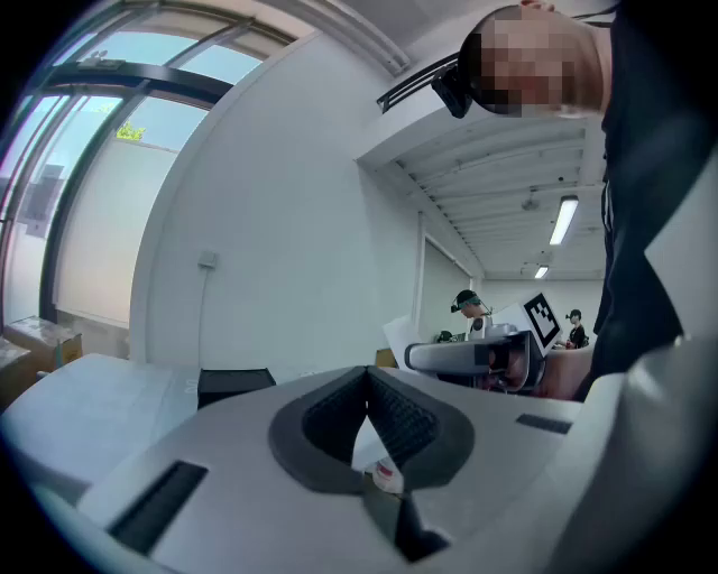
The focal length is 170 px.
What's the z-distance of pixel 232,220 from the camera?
76.9 centimeters.

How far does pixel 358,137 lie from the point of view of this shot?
138.9 centimeters.

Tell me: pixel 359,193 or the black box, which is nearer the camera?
The black box.

